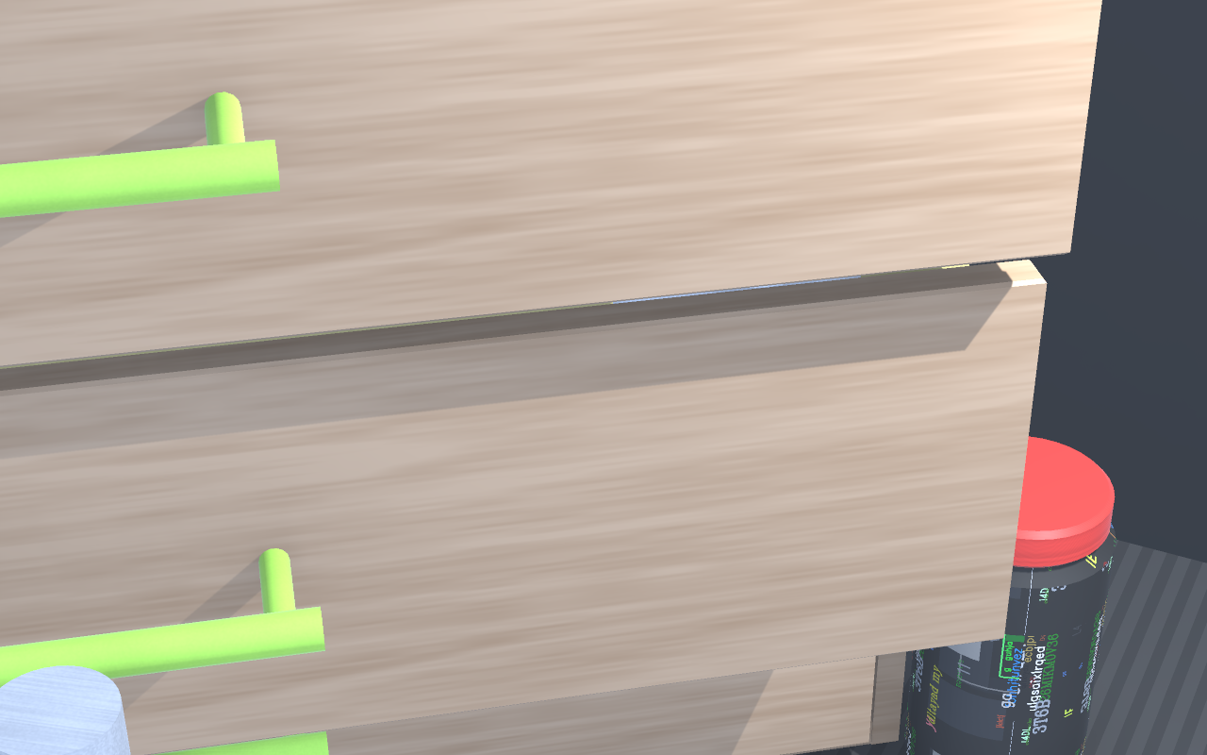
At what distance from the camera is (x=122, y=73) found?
1.508ft

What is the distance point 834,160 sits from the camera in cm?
50.6

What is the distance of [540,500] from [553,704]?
0.640ft

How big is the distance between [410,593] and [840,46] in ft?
0.607

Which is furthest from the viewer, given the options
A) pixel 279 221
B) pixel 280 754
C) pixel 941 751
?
pixel 941 751

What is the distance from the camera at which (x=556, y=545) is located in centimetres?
56.5

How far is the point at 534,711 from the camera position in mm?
734

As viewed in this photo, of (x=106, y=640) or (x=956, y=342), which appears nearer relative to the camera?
(x=106, y=640)

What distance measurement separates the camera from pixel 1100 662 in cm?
82.8

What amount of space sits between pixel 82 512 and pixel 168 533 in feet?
0.073

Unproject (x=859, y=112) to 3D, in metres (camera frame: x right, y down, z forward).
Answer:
(0.060, -0.062, 0.500)

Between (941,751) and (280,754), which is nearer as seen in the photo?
(280,754)

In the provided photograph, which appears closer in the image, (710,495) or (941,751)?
(710,495)

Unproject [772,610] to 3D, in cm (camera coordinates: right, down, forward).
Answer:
(4.7, 6.4, 59.2)

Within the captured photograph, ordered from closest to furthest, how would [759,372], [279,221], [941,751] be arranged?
[279,221]
[759,372]
[941,751]

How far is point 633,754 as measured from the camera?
754mm

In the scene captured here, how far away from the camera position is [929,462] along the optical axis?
575 mm

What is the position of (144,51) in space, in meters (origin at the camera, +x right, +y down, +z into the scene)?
(-0.099, -0.070, 0.458)

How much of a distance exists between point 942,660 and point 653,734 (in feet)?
0.343

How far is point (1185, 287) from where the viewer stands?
2.028m

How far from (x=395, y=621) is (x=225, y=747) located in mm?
138

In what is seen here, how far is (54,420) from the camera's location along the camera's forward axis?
0.515 metres

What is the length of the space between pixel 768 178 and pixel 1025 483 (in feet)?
0.813
